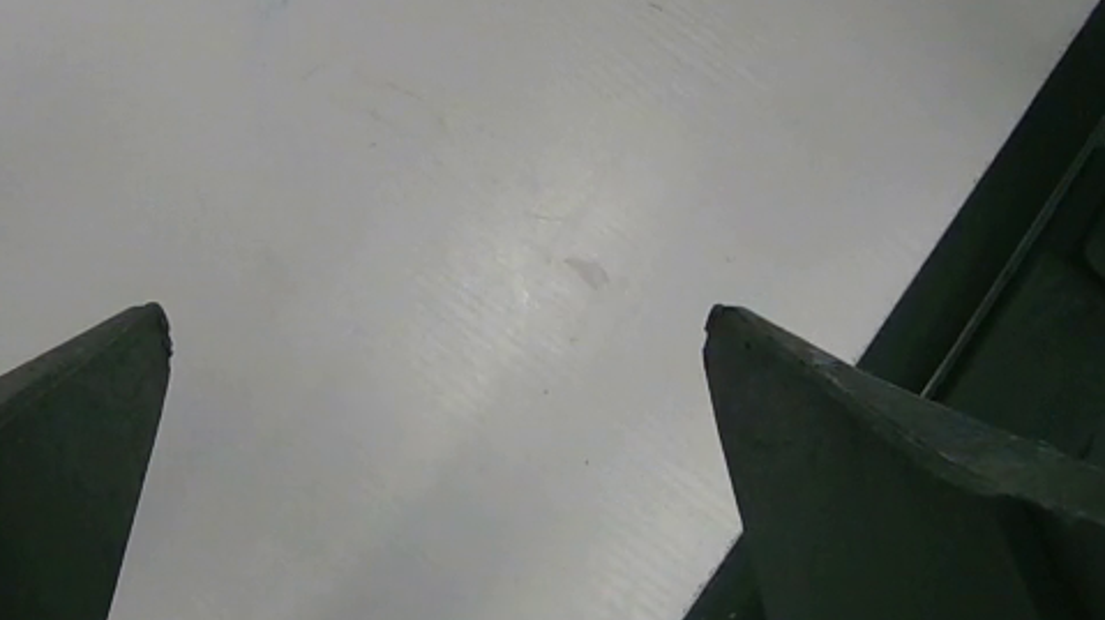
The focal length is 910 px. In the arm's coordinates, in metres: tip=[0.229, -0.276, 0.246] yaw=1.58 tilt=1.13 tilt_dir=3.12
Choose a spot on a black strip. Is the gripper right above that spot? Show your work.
Black strip: pixel (1087, 233)
Where the gripper would land: (402, 400)
Offset right in the picture ~ 0.309 m
Offset up in the picture ~ 0.075 m
Picture right, in the arm's axes = (cos(yaw), sin(yaw)) = (cos(1.58), sin(1.58)) = (-0.009, 1.000)
Picture up, in the arm's axes = (-sin(yaw), cos(yaw)) = (-1.000, -0.009)
Move = offset right * picture right + offset up * picture up = 0.309 * (-0.009, 1.000) + 0.075 * (-1.000, -0.009) = (-0.078, 0.308) m
New position = tip + move = (0.229, -0.276) + (-0.078, 0.308) = (0.151, 0.032) m
Length of the move = sqrt((-0.078)**2 + 0.308**2) = 0.318 m
Lined up (within 0.02 m)? 0.318 >= 0.02, so no
